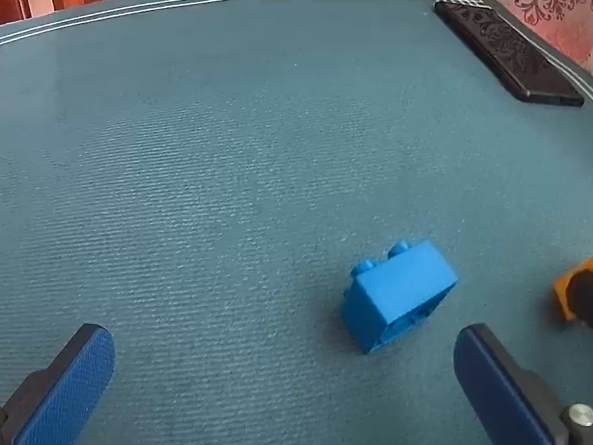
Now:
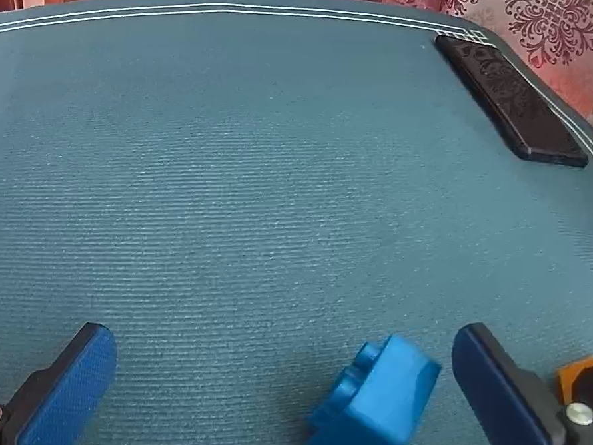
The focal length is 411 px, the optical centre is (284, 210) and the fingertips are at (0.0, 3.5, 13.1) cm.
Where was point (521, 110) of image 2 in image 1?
[524, 66]
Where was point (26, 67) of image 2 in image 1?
[64, 63]
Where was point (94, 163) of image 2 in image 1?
[128, 141]
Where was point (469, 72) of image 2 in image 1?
[469, 33]
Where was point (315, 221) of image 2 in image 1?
[337, 169]
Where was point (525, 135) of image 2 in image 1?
[524, 81]
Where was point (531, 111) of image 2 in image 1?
[532, 66]
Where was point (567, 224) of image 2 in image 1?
[570, 156]
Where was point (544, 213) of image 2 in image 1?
[547, 147]
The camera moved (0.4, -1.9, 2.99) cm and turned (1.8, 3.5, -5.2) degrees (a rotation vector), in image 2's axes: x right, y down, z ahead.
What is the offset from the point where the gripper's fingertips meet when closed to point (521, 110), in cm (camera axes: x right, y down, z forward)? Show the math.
Match in image 1: (524, 66)
Lens distortion: too large to triangulate
Depth by eye ≈ 26.5 cm
Right of the camera ≈ 17.9 cm
Down from the camera ≈ -7.5 cm
From the fingertips = (right, down, depth) - fingertips = (17.9, -7.5, 26.5) - (0.0, 3.5, 13.1) = (17.9, -11.0, 13.4) cm
Is that point where the fingertips would close? no
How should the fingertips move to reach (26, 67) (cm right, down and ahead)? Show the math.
Match in image 1: (64, 63)
Lens distortion: too large to triangulate
Depth by eye ≈ 22.6 cm
Right of the camera ≈ -17.5 cm
Down from the camera ≈ -9.7 cm
From the fingertips = (right, down, depth) - fingertips = (-17.5, -9.7, 22.6) - (0.0, 3.5, 13.1) = (-17.5, -13.2, 9.5) cm
Is that point where the fingertips would close? no
